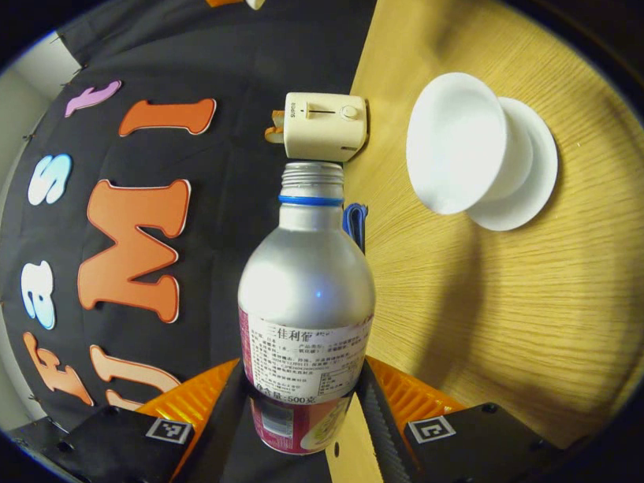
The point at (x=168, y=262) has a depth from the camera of 20.2 inches.
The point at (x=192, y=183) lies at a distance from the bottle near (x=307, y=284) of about 23.0 inches.
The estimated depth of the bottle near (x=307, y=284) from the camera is 3.4 inches.
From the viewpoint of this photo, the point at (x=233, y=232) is 22.1 inches away.
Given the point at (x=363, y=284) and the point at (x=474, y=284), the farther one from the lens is the point at (x=474, y=284).
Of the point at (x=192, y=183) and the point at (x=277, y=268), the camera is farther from the point at (x=192, y=183).
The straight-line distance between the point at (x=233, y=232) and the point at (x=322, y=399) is 20.6 inches.
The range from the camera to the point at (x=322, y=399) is 3.6 inches.
